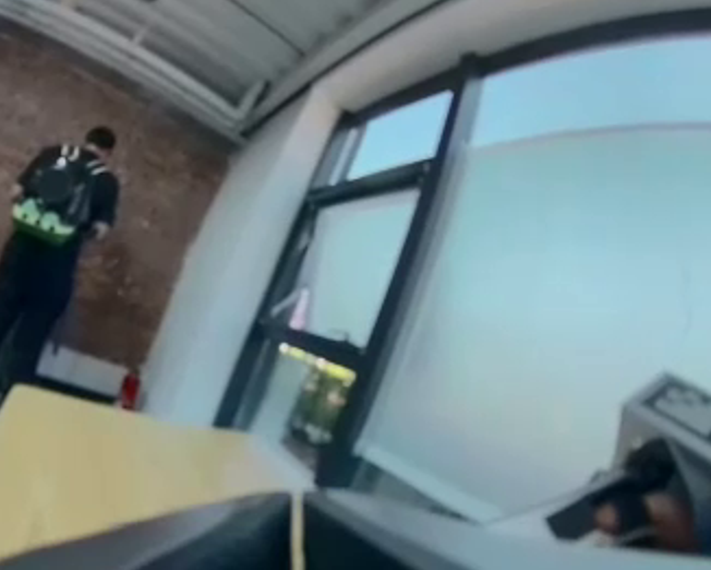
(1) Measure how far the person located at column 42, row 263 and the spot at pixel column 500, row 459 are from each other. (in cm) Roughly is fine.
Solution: 217 cm
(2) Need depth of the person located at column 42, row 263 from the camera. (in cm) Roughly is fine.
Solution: 125 cm
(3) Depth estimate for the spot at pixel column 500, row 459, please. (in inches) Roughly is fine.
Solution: 33 in
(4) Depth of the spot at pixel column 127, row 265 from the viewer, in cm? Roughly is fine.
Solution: 227 cm
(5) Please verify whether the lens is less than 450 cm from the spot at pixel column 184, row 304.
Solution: Yes
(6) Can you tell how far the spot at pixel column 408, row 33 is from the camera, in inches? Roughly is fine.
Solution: 60 in
